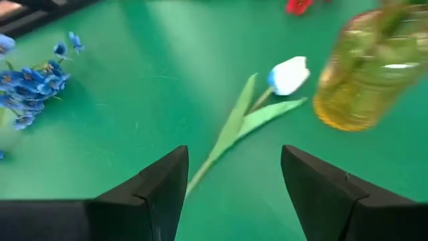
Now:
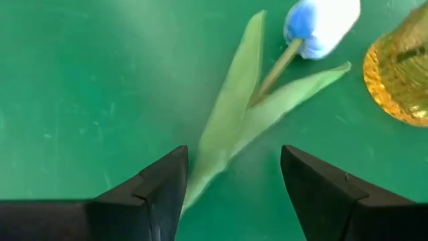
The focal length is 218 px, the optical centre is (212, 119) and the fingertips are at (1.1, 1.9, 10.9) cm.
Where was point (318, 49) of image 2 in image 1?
[282, 91]
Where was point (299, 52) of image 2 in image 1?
[273, 91]
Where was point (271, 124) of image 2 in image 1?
[257, 125]
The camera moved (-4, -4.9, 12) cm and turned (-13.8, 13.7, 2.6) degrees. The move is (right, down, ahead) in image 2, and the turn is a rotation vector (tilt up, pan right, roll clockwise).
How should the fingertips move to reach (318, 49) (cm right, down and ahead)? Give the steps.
Same point in image 1: (282, 91)
Lens distortion: small
With the camera's turn undone = (282, 91) rotated by (13.8, -13.7, -2.6) degrees = (227, 35)
Parallax in x = 227 - 318 = -91 px
Pixels from centre = 227 - 212 = 15 px
Depth = (focal length · move right - pixels from centre · move ahead) / parallax = (218 · (-4) - 15 · 12) / (-91) = (-872 - 180) / (-91) = -1052 / (-91) = 11.6 cm
Right of the camera = (x - centre x) · depth / focal length = (318 - 212) · 11.6 / 218 = 5.6 cm
Down from the camera = (y - centre y) · depth / focal length = (49 - 119) · 11.6 / 218 = -3.7 cm
From the fingertips = (right, down, depth) - fingertips = (5.6, -3.7, 11.6) - (1.1, 1.9, 10.9) = (4.5, -5.6, 0.7) cm
Between the fingers? no
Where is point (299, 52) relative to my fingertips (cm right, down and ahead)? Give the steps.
Same point in image 1: (273, 91)
Lens distortion: small
With the camera's turn undone = (273, 91) rotated by (13.8, -13.7, -2.6) degrees = (219, 35)
Parallax in x = 219 - 299 = -80 px
Pixels from centre = 219 - 212 = 7 px
Depth = (focal length · move right - pixels from centre · move ahead) / parallax = (218 · (-4) - 7 · 12) / (-80) = (-872 - 84) / (-80) = -956 / (-80) = 11.9 cm
Right of the camera = (x - centre x) · depth / focal length = (299 - 212) · 11.9 / 218 = 4.7 cm
Down from the camera = (y - centre y) · depth / focal length = (52 - 119) · 11.9 / 218 = -3.7 cm
From the fingertips = (right, down, depth) - fingertips = (4.7, -3.7, 11.9) - (1.1, 1.9, 10.9) = (3.6, -5.6, 1.0) cm
Between the fingers? no
